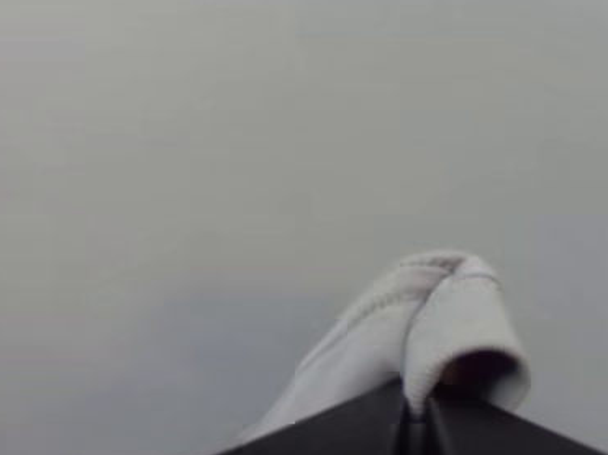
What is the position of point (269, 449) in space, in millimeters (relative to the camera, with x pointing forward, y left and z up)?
(64, 5, -26)

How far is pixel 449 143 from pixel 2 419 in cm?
28.5

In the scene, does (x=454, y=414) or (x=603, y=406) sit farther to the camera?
(x=603, y=406)

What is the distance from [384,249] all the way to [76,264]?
0.147 meters

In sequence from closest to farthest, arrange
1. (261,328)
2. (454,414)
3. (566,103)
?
(454,414)
(566,103)
(261,328)

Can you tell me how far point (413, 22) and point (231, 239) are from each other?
12.3 cm

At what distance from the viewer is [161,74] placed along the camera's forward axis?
24.1 cm

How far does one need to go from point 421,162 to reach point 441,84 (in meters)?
0.035

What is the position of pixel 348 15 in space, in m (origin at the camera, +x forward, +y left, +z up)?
(0.229, -0.016, 0.090)

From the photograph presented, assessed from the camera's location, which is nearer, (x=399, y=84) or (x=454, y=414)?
(x=454, y=414)

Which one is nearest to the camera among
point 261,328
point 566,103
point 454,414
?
point 454,414

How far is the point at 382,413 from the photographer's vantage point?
79 millimetres

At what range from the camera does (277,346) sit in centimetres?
25.6

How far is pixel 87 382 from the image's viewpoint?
0.270 meters

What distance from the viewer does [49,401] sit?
0.276 meters

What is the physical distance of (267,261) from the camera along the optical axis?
9.83 inches

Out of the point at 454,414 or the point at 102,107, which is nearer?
the point at 454,414

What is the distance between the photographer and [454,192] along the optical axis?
0.776 ft

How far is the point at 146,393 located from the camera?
10.54 inches

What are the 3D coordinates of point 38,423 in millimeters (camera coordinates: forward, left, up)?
(280, 153, -105)

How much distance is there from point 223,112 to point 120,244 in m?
0.078

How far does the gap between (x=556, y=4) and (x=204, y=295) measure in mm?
205

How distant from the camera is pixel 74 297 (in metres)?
0.263
